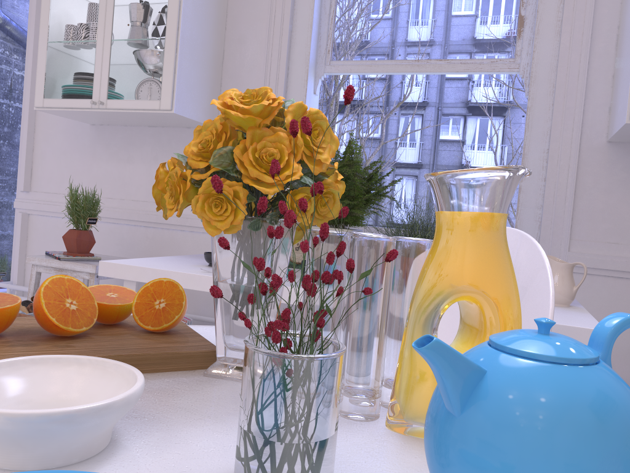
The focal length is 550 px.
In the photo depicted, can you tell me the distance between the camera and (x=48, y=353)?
602 millimetres

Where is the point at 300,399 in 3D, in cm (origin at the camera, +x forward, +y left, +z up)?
(37, 1, -11)

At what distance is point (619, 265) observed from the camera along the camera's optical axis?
2174mm

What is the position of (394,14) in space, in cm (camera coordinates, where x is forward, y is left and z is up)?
(265, -39, 108)

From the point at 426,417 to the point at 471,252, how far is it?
19cm

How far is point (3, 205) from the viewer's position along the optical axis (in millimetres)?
4062

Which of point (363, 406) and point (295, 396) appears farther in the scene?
point (363, 406)

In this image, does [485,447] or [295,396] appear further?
[295,396]

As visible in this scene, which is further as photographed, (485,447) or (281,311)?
(281,311)

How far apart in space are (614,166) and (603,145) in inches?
3.8

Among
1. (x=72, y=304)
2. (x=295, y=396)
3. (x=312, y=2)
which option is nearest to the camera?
(x=295, y=396)

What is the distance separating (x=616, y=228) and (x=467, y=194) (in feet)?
6.58

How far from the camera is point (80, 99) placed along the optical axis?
261cm

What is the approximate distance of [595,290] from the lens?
2224 millimetres

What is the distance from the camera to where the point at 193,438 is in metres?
0.47

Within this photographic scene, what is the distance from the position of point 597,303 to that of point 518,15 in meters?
1.31

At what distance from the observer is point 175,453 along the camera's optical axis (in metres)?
0.44

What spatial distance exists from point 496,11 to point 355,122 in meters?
3.56

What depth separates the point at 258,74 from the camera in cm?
273

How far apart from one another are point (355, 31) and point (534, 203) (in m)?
1.21

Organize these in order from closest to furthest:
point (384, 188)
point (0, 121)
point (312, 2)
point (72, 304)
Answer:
1. point (72, 304)
2. point (384, 188)
3. point (312, 2)
4. point (0, 121)

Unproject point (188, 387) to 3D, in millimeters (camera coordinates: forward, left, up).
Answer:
(601, 139, -166)

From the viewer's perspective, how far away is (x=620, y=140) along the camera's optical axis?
215 centimetres
